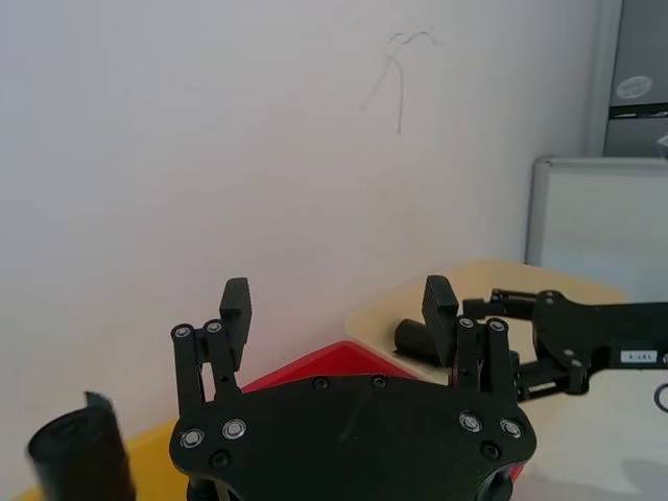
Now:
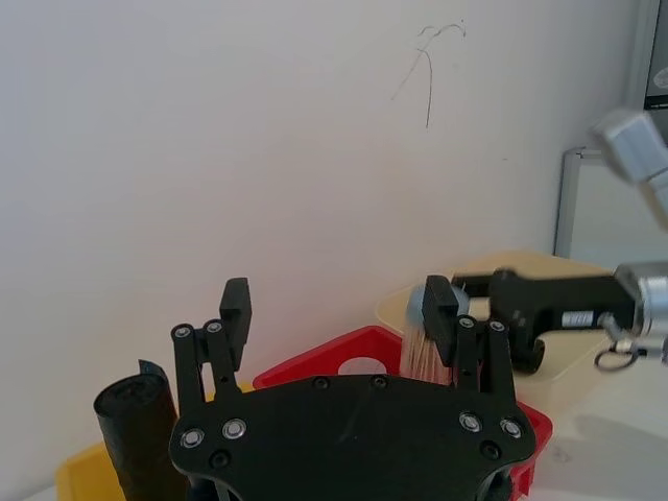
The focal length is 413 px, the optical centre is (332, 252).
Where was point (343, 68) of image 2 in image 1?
[312, 74]
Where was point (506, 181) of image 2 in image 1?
[478, 189]
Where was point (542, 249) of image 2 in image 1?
[513, 258]
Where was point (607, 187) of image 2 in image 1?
[576, 195]
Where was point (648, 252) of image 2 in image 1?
[616, 259]
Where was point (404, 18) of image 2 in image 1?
[374, 24]
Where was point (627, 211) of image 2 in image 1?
[595, 219]
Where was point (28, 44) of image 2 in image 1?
out of view
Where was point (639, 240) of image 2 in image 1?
[607, 247]
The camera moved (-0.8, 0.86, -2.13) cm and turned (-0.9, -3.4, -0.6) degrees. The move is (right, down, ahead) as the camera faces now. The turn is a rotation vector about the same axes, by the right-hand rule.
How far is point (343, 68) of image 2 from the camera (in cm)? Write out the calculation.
Same point in image 1: (312, 74)
Lens distortion: small
With the camera's turn undone = (312, 74) rotated by (0.9, 3.4, 0.6) degrees = (338, 66)
Shift in x = 338 - 343 = -5 px, too small to triangulate
Estimated depth ~ 52.9 cm
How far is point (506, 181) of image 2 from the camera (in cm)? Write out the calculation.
Same point in image 1: (478, 189)
Lens distortion: small
With the camera's turn undone = (478, 189) rotated by (0.9, 3.4, 0.6) degrees = (507, 182)
Shift in x = 507 - 506 = 1 px, too small to triangulate
Estimated depth ~ 80.8 cm
